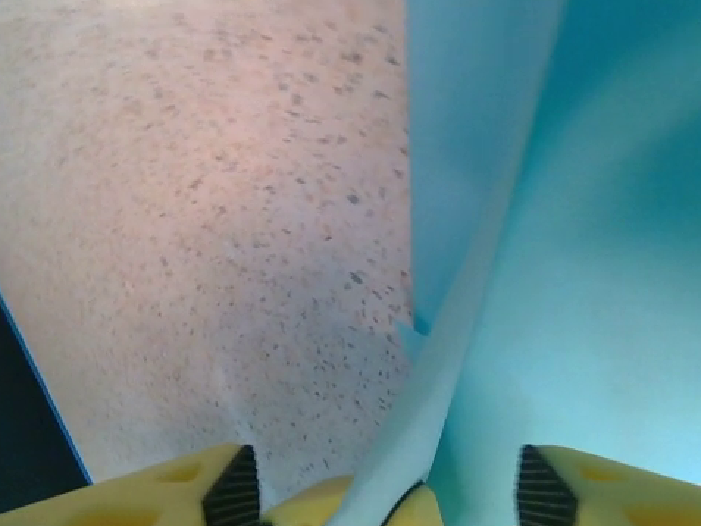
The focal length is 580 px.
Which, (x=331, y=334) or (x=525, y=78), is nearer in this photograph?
(x=525, y=78)

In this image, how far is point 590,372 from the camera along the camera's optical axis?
134 mm

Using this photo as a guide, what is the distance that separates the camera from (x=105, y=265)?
0.345 metres

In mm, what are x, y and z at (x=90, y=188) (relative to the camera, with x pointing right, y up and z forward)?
(-142, 41, 321)

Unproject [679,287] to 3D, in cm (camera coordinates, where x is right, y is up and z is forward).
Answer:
(6.6, -0.5, 11.2)

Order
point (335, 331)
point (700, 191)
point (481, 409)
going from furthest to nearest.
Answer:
point (335, 331) > point (481, 409) > point (700, 191)

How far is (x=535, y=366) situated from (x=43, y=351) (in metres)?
0.531

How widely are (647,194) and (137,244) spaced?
0.254 metres

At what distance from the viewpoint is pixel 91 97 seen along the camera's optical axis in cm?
28.0

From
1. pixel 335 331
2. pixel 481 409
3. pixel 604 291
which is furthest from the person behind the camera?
pixel 335 331

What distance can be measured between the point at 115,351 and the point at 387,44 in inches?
12.51

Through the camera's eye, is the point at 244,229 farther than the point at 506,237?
Yes

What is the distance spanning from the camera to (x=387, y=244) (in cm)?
16.9

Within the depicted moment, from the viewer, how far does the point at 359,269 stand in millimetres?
182

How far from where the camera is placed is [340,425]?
222 mm

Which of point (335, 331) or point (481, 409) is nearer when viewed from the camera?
point (481, 409)

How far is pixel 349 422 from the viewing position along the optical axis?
0.712 ft

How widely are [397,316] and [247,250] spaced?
0.251 ft

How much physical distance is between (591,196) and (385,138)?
0.058 metres

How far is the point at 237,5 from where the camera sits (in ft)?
0.593

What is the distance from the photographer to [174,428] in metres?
0.361

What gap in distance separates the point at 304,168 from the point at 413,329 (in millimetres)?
61

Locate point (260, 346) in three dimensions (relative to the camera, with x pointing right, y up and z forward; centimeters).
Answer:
(-3.7, -3.5, 24.5)
